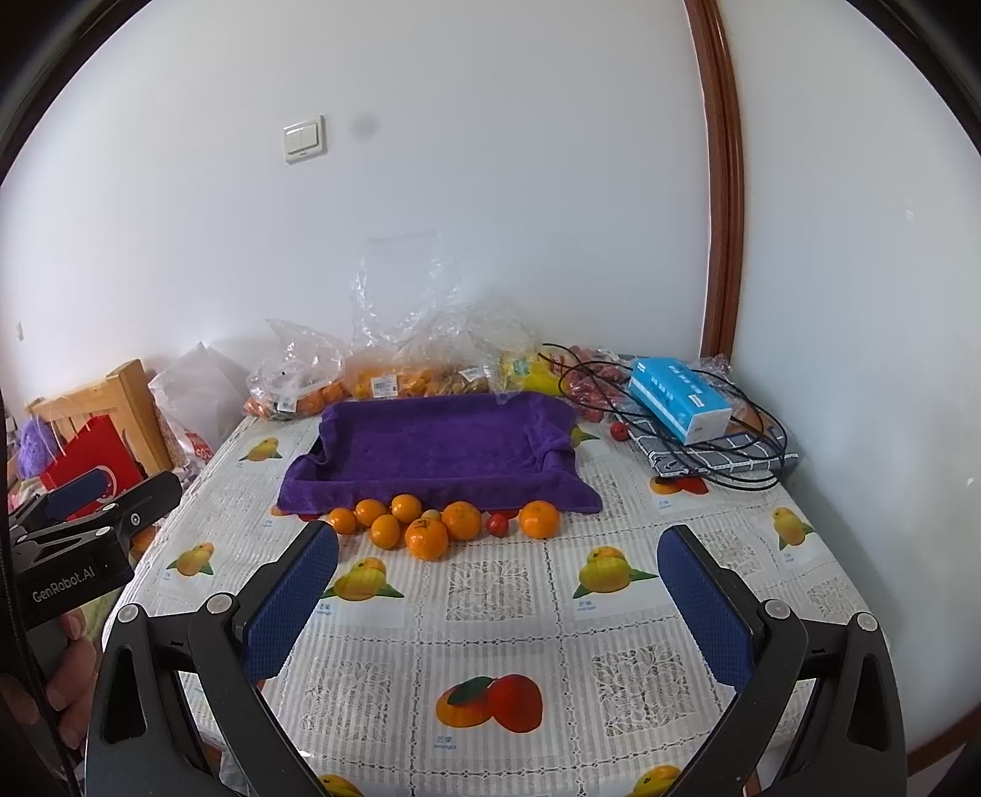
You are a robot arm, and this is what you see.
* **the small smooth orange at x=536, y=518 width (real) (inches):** 1.7
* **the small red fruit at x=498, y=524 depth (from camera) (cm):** 38.4
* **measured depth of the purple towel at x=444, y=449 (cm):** 52.4
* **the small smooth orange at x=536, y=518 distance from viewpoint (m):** 0.374
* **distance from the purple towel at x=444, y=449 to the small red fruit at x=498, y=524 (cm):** 17.3
